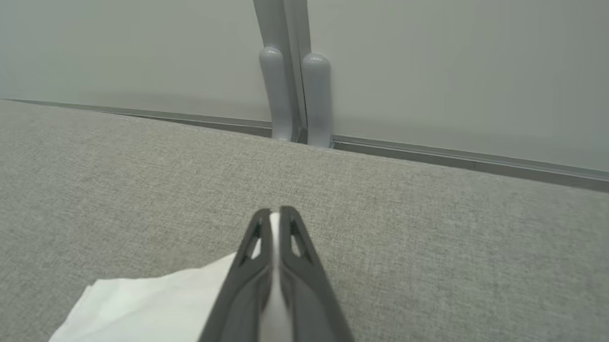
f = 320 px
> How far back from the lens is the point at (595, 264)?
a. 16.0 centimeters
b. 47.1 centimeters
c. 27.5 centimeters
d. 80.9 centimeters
a.
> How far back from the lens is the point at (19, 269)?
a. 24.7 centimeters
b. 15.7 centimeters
b.
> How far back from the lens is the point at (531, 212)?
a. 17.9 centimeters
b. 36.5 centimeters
a.
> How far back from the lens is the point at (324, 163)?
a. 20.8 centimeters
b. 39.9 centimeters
a.
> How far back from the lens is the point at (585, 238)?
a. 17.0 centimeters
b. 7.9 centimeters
a.
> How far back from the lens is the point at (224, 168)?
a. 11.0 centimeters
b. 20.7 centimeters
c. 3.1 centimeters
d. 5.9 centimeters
b.
